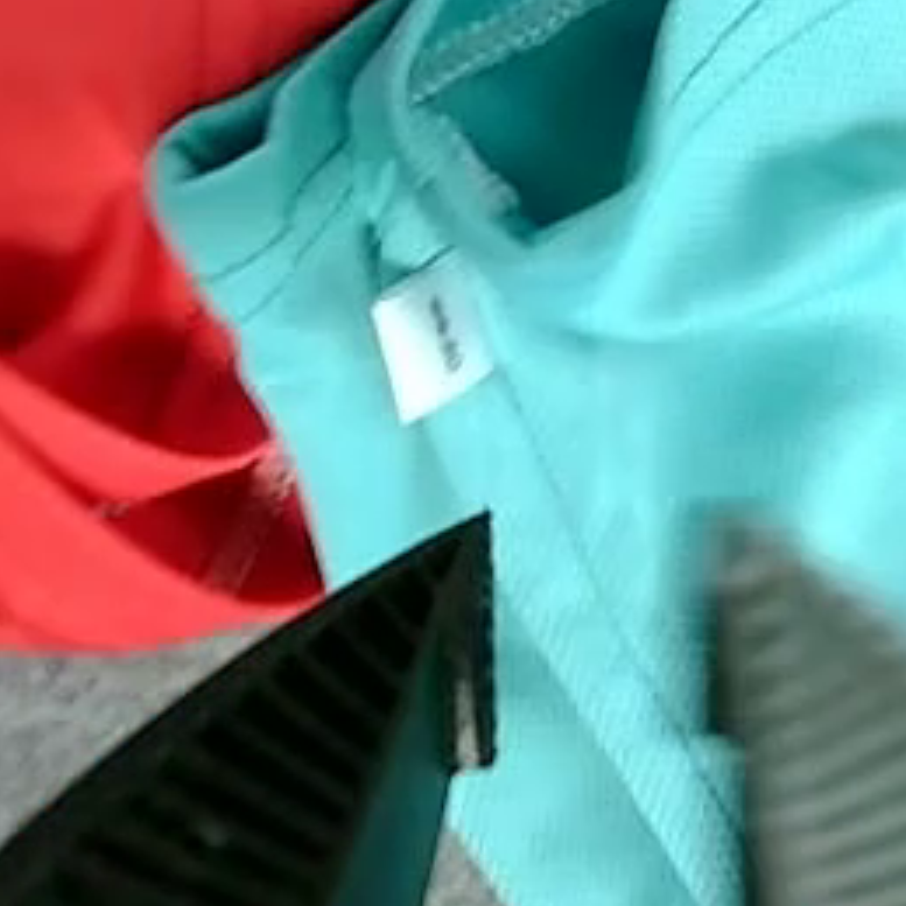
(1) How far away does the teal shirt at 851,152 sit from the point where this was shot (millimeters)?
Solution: 192 millimeters.
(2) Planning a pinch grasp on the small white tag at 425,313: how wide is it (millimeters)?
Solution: 12 millimeters.
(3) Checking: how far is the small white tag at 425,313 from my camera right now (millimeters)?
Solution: 168 millimeters.
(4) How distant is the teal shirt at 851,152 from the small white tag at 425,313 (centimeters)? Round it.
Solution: 6 centimeters.
